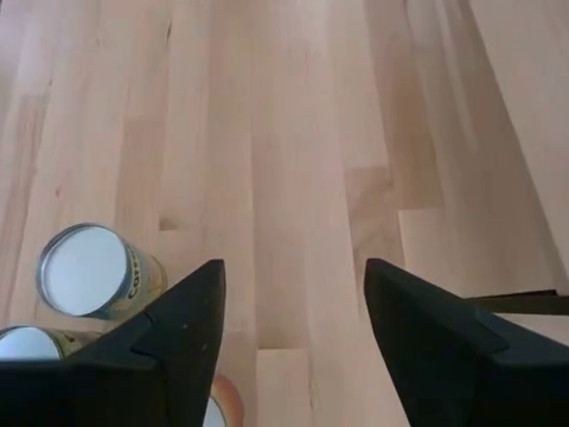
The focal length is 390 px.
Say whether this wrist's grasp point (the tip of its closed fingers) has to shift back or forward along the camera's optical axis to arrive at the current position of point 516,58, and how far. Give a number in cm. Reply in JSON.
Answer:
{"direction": "forward", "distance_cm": 15.1}

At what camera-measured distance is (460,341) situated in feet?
0.22

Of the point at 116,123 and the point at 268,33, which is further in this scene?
the point at 268,33

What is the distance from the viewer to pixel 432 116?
41.4cm

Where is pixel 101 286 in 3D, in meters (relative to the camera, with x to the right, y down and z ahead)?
(-0.130, 0.052, 0.264)

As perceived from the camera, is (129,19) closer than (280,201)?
No

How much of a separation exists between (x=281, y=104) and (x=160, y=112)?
135 millimetres

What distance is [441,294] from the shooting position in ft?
0.27

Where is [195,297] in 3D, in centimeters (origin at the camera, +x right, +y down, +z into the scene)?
(-1.8, 1.7, 7.7)

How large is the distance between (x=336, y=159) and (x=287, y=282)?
0.447ft

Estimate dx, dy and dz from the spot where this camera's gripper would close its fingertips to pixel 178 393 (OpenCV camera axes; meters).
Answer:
(-0.022, 0.012, -0.047)

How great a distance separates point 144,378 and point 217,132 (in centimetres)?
38.2

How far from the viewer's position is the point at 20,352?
24.8 cm

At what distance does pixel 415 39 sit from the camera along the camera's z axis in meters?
0.45

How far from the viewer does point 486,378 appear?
0.198ft

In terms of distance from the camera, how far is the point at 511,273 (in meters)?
0.36

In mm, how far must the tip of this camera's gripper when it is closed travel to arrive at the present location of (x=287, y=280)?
253

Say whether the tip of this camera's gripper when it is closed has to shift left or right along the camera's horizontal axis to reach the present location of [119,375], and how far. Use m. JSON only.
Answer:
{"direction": "left", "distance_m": 0.023}

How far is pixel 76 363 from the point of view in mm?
34

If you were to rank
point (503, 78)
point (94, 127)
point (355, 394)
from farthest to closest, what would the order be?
point (94, 127), point (355, 394), point (503, 78)

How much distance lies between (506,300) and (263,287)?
19.3 cm

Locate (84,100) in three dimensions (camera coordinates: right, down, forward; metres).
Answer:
(-0.230, -0.130, 0.427)

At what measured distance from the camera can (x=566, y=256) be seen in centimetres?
21.7

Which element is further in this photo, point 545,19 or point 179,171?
point 179,171

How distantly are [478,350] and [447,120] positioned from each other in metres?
0.40

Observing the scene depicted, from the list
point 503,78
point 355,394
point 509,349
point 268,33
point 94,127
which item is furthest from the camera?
point 268,33

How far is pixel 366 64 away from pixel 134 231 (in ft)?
1.02
